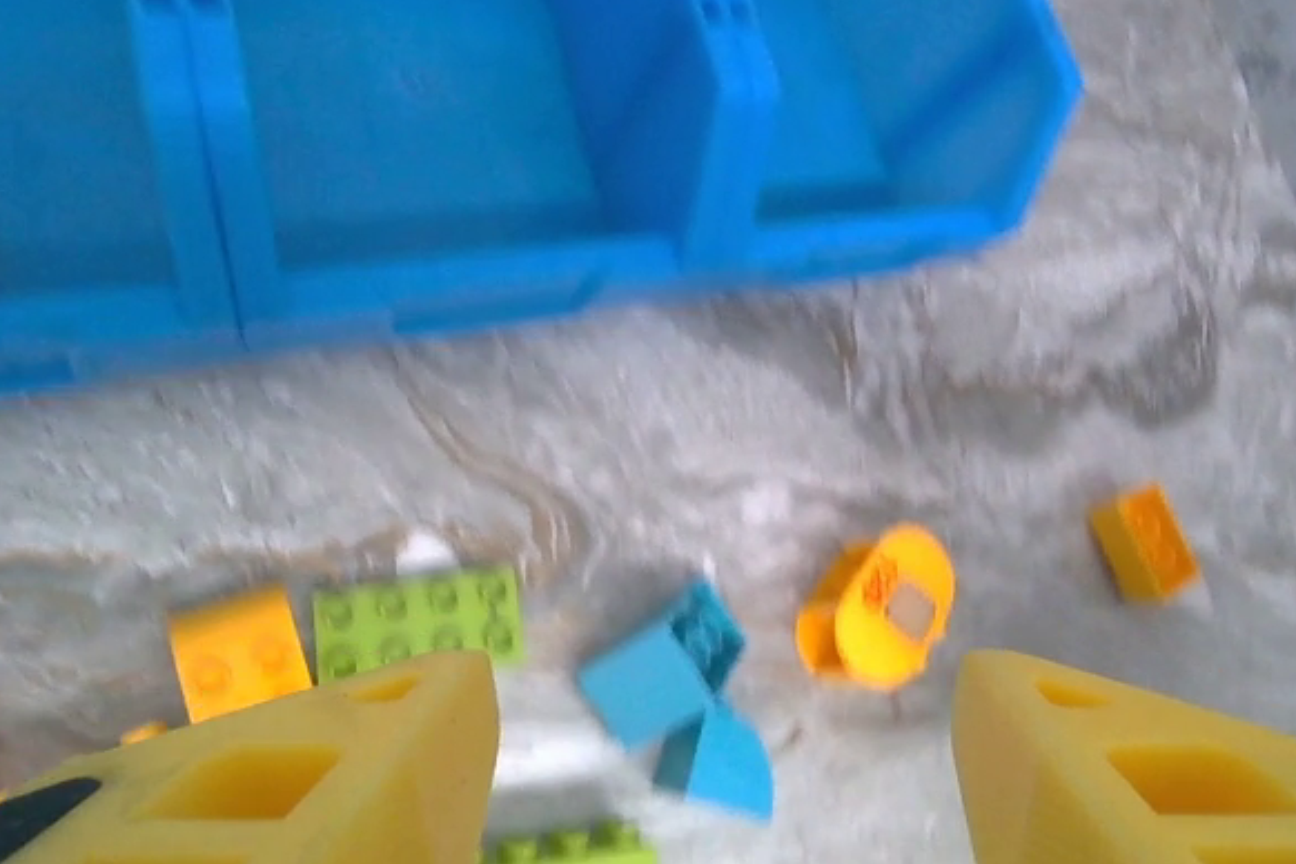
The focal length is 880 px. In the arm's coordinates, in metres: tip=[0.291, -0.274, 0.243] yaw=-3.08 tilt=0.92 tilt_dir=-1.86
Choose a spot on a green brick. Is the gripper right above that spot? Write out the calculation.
Green brick: at (381, 624)
Where the gripper would land: (443, 721)
Gap right in the picture ≈ -0.023 m
Gap up in the picture ≈ 0.028 m
Picture right, in the arm's axes = (cos(yaw), sin(yaw)) = (cos(-3.08), sin(-3.08)) = (-0.998, -0.062)
Picture up, in the arm's axes = (-sin(yaw), cos(yaw)) = (0.062, -0.998)
Move = gap right * picture right + gap up * picture up = -0.023 * (-0.998, -0.062) + 0.028 * (0.062, -0.998) = (0.025, -0.027) m
Target = tip + move = (0.291, -0.274) + (0.025, -0.027) = (0.316, -0.301) m
Distance to move = sqrt(0.025^2 + (-0.027)^2) = 0.037 m
Lined up (within 0.02 m)? 0.037 >= 0.02, so no
